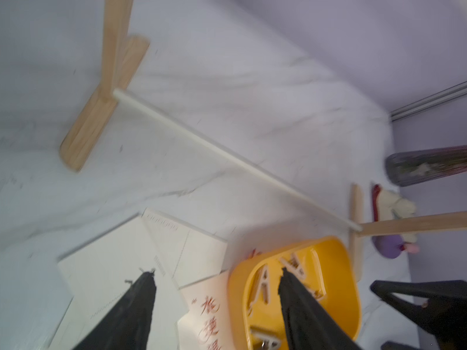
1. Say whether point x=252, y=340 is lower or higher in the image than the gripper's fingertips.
Lower
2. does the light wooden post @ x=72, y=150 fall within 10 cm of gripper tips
Nope
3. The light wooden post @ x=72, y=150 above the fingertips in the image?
Yep
